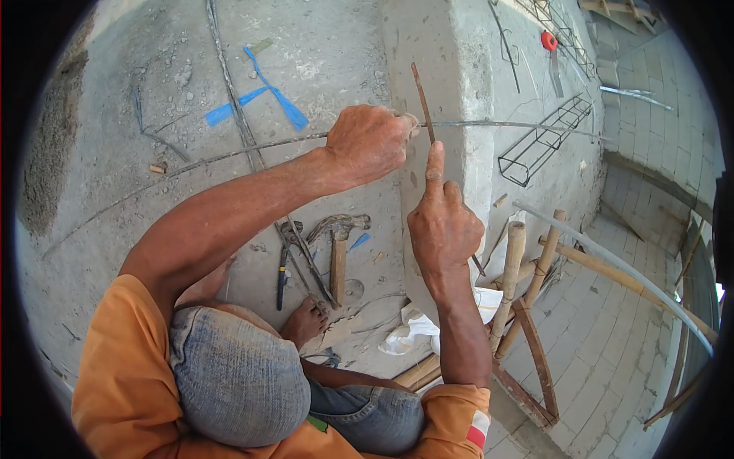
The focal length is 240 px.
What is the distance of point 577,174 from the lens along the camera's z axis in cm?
110.8

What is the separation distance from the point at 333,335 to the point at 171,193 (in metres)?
0.534

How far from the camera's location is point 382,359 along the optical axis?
0.802 meters

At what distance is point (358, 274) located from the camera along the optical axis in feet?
1.823

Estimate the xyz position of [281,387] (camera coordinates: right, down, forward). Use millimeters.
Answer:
(-63, 107, 124)

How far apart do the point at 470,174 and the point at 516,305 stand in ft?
3.472

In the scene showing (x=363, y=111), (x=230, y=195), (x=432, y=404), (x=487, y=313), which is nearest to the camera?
(x=230, y=195)

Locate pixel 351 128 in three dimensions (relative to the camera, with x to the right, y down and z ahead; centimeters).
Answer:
(-2.3, -10.1, 21.9)

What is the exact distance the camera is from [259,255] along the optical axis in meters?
0.423

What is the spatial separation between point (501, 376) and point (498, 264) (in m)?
0.587

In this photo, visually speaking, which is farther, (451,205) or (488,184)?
(488,184)

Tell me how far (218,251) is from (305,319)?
37.2 cm

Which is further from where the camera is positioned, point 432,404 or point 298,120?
point 298,120

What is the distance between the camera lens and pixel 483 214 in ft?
1.214

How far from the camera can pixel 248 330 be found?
133 millimetres

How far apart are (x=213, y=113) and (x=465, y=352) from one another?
1.691ft

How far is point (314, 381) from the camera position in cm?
29.9

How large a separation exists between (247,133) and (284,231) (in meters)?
0.189

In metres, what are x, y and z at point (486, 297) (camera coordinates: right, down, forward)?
(0.403, 0.243, 0.748)

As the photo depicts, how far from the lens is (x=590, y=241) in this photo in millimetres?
581

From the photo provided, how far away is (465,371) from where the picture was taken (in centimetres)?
25.6

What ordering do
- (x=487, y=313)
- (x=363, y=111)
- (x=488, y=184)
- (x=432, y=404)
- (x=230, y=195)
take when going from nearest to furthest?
(x=230, y=195)
(x=363, y=111)
(x=432, y=404)
(x=488, y=184)
(x=487, y=313)

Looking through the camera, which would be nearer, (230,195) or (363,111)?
(230,195)
